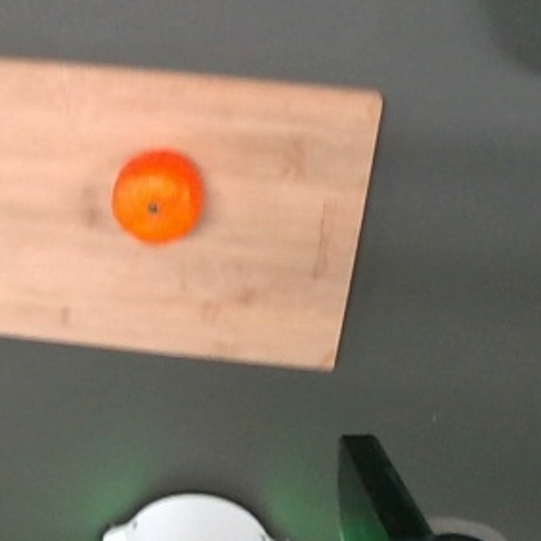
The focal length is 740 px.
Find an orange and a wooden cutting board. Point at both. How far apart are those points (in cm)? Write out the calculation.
Orange: pixel (159, 188), depth ≈ 52.5 cm
Wooden cutting board: pixel (41, 134), depth ≈ 57.5 cm
Offset across the image ≈ 10.2 cm
Depth offset = 57.5 - 52.5 = 5.0 cm
Total distance = √(offset across the image² + depth offset²) = √(10.2² + 5.0²) = 11.4 cm
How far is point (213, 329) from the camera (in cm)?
62.8
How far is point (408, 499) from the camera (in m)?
0.124
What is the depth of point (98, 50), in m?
0.560
